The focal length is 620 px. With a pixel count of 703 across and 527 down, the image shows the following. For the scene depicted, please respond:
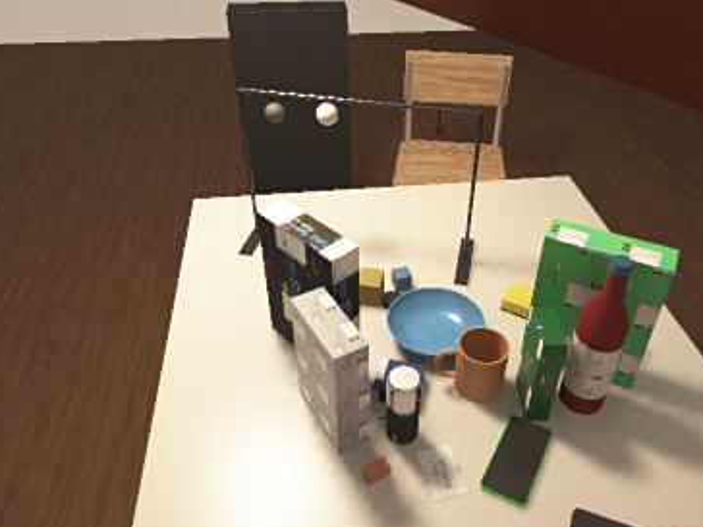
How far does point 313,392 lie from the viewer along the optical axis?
3.281 ft

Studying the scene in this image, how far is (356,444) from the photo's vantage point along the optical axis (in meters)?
0.993

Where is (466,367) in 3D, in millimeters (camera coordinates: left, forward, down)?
(-193, 1023, 175)

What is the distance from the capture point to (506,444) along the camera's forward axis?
982 millimetres

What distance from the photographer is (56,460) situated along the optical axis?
2008mm

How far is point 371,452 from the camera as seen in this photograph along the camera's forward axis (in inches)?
38.95

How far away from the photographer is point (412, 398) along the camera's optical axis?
0.926 metres

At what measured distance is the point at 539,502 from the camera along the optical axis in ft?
2.990

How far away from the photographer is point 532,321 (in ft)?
3.199

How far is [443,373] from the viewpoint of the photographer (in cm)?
107.3

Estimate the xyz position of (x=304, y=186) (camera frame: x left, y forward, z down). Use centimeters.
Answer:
(19.8, 272.5, -33.1)
